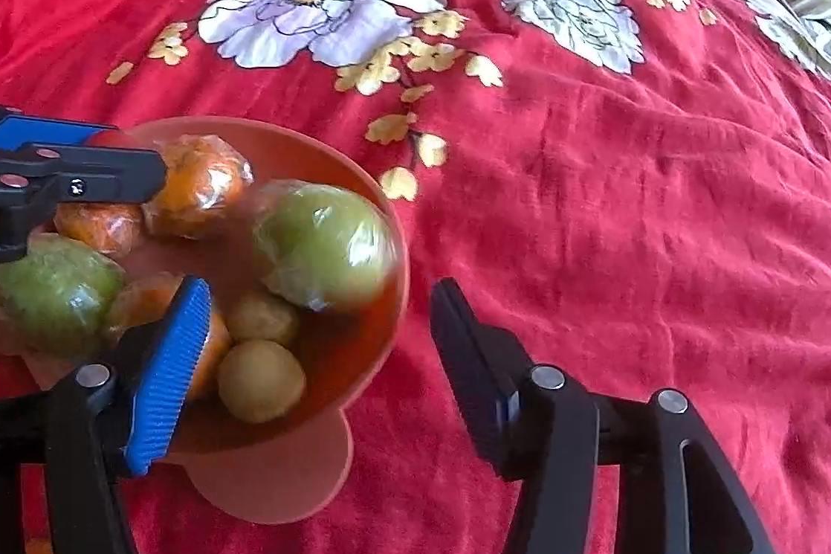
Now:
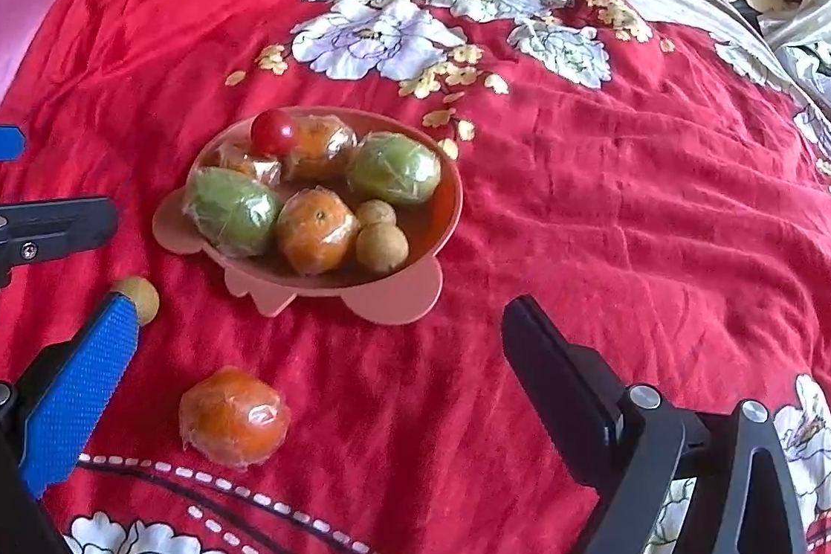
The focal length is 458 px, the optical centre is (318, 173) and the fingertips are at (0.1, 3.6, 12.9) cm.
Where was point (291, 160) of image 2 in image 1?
[149, 212]
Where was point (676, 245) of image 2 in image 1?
[744, 348]
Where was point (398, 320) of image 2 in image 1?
[274, 517]
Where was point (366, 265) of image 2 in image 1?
[232, 412]
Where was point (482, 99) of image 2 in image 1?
[462, 96]
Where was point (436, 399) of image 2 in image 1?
out of view
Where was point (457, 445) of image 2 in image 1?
out of view
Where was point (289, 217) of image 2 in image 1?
[116, 322]
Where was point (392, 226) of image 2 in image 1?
[280, 346]
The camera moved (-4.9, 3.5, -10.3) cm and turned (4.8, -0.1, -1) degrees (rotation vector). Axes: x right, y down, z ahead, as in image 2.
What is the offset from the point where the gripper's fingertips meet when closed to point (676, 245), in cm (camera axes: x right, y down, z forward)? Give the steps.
Same point in image 1: (744, 348)
Lens distortion: too large to triangulate
Depth ≈ 20.1 cm
Right of the camera ≈ 20.7 cm
Down from the camera ≈ 4.1 cm
Offset = (right, down, depth) − fingertips = (20.7, 4.1, 20.1) − (0.1, 3.6, 12.9) = (20.6, 0.5, 7.2) cm
Between the fingers? no
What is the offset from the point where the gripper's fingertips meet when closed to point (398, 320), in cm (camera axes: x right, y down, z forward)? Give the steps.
Same point in image 1: (274, 517)
Lens distortion: too large to triangulate
Depth ≈ 19.0 cm
Right of the camera ≈ 3.5 cm
Down from the camera ≈ 6.4 cm
Offset = (right, down, depth) − fingertips = (3.5, 6.4, 19.0) − (0.1, 3.6, 12.9) = (3.4, 2.8, 6.1) cm
Between the fingers? no
